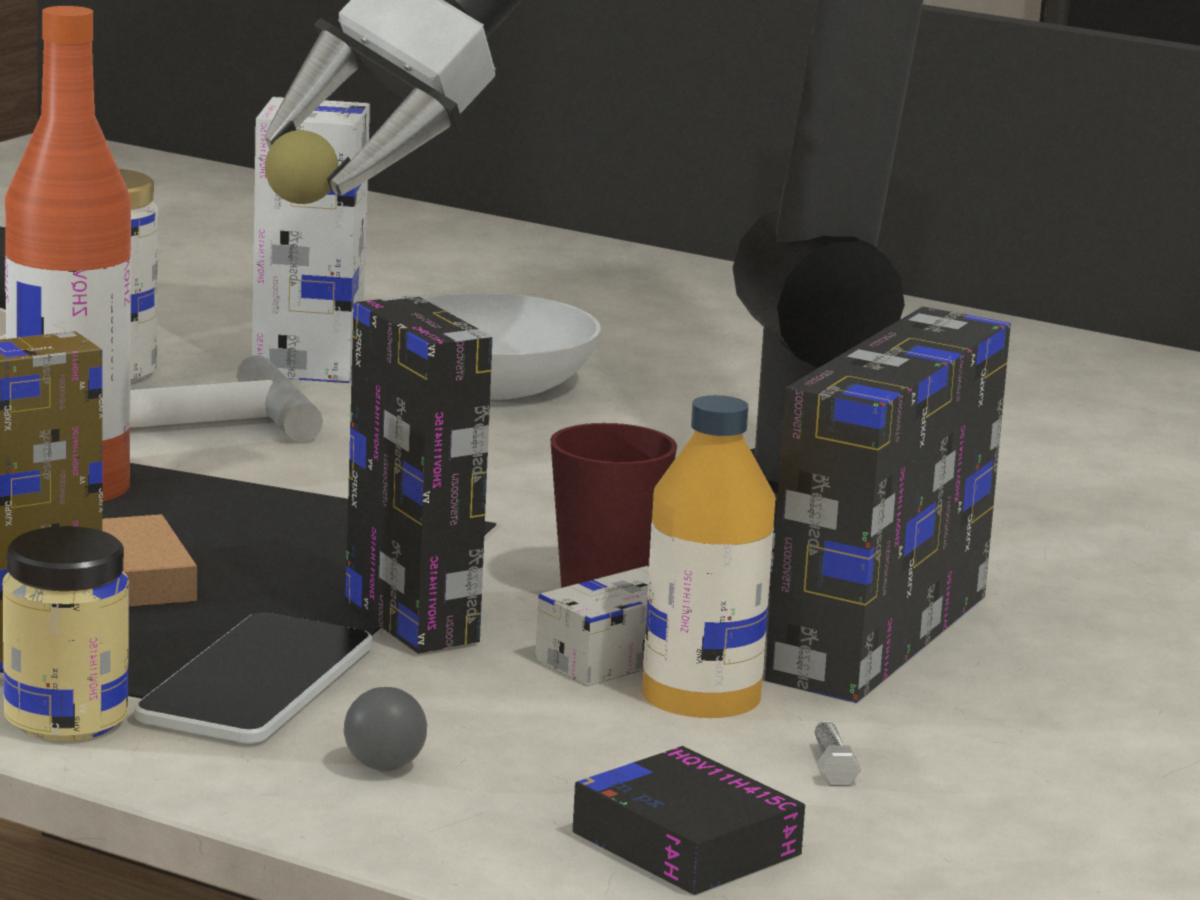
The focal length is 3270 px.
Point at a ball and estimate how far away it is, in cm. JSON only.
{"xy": [300, 166], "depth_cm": 187.7}
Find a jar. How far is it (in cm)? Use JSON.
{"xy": [65, 633], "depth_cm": 166.4}
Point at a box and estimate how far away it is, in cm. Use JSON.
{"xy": [688, 819], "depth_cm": 157.1}
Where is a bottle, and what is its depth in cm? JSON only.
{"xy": [74, 231], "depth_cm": 196.5}
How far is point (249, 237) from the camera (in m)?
2.639
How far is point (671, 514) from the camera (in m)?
1.733
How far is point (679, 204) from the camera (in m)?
2.654
